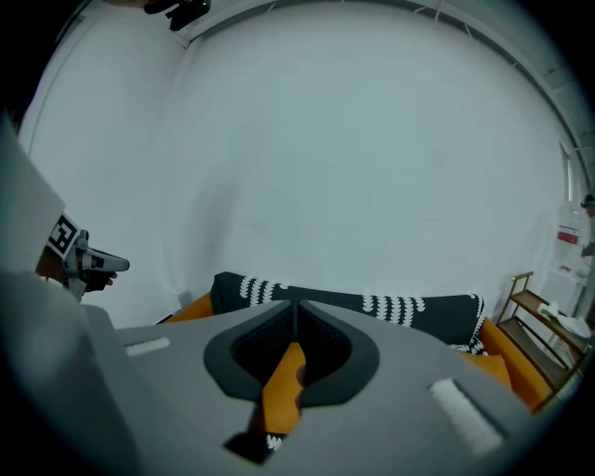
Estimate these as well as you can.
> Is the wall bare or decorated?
The large white wall is bare.
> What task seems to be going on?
It isn't clear, but the grippers may be about to handle or arrange the dark patterned item on the orange seat.
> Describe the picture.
A fisheye view past a grey and black gripper shows an orange seat with a dark, white-patterned cushion or fabric against a plain white wall, with a wooden shelf or cart on the right and another gripper-like device on the left.
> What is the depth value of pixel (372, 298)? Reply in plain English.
The distance from the camera to pixel (372, 298) comes out to 0.543 m.
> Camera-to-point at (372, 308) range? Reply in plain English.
The scene depth at the point at (372, 308) is 0.518 m.
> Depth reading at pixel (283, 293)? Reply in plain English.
As far as I can tell, pixel (283, 293) is 0.614 m from the camera.
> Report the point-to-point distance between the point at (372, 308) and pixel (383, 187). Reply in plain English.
Straight-line distance, the point at (372, 308) to pixel (383, 187): 0.503 m.
